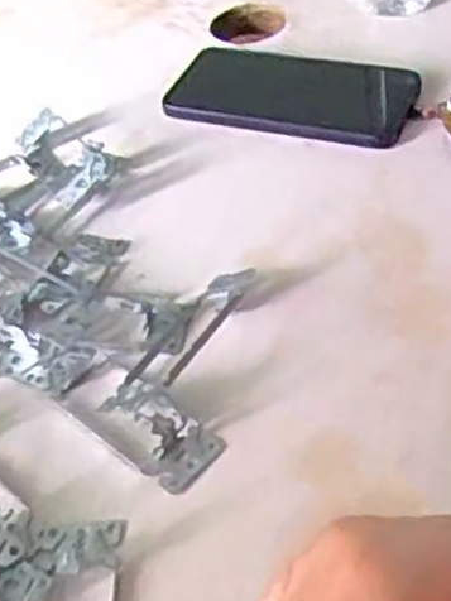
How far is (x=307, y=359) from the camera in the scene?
0.45 meters

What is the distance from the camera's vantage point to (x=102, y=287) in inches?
20.36

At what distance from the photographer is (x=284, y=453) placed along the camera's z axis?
0.42m

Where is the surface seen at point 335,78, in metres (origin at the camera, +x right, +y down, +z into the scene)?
(0.071, -0.144, 0.579)

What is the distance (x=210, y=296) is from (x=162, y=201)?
93mm

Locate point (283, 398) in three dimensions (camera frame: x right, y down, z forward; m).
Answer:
(0.028, 0.046, 0.440)

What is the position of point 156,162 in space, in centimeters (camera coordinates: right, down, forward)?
(-4.4, -8.9, 58.4)

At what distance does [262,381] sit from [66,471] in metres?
0.10

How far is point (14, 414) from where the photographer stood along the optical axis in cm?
45.7

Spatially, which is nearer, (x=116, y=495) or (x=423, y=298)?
(x=116, y=495)

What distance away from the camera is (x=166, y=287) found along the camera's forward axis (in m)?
0.50

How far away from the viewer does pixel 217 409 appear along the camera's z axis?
17.35 inches

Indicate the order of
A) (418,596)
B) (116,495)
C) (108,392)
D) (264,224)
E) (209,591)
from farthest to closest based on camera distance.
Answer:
(264,224) → (108,392) → (116,495) → (209,591) → (418,596)

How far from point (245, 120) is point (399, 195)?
0.401ft

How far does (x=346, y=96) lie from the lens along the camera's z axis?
22.30 inches

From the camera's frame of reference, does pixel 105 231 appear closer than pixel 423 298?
No

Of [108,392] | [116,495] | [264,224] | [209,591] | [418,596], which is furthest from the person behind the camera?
[264,224]

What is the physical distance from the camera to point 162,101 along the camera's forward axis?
611mm

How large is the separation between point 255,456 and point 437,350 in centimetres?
10.5

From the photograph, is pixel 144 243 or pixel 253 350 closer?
pixel 253 350

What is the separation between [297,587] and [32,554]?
147 mm

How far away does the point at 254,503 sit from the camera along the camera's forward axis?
40.4 centimetres

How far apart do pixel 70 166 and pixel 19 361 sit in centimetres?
15.9
